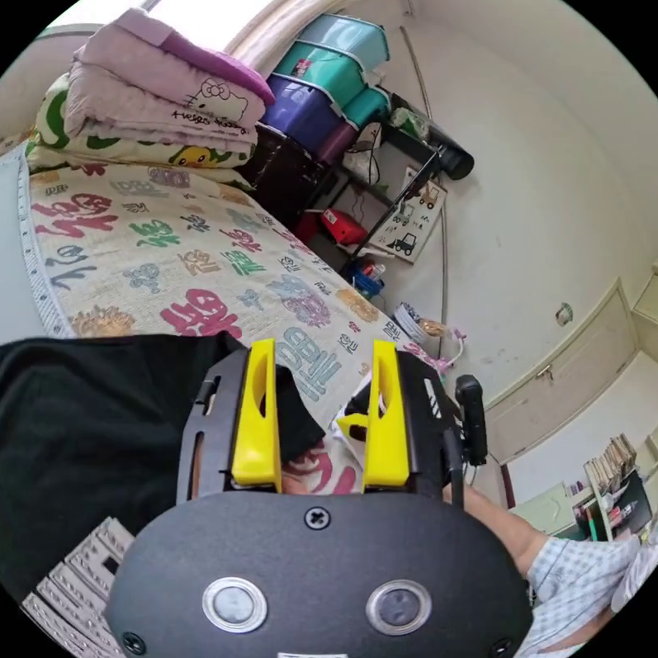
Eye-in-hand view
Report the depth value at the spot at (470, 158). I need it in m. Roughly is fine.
Estimated at 1.3 m.
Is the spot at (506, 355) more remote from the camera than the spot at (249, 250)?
yep
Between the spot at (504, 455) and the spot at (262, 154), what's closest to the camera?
Pretty sure it's the spot at (262, 154).
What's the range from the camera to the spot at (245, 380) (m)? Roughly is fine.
Around 0.1 m.
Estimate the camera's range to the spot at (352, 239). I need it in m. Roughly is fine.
Its depth is about 1.6 m.
